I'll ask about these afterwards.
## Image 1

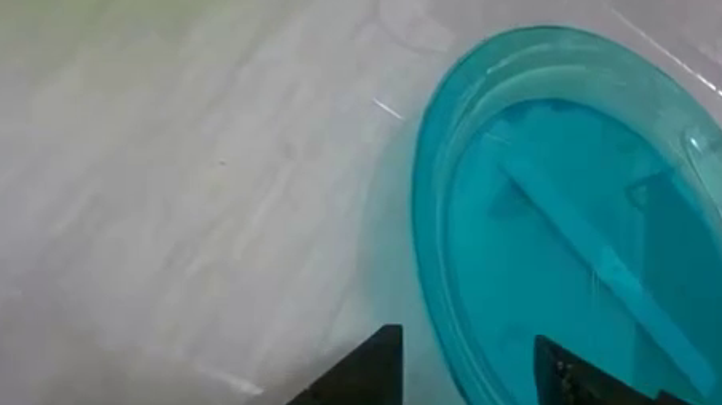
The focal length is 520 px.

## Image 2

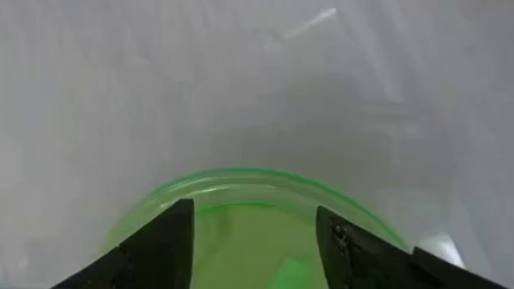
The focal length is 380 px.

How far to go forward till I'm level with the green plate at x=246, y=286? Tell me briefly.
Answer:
Something like 38 millimetres.
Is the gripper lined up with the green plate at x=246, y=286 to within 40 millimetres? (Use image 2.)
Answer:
no
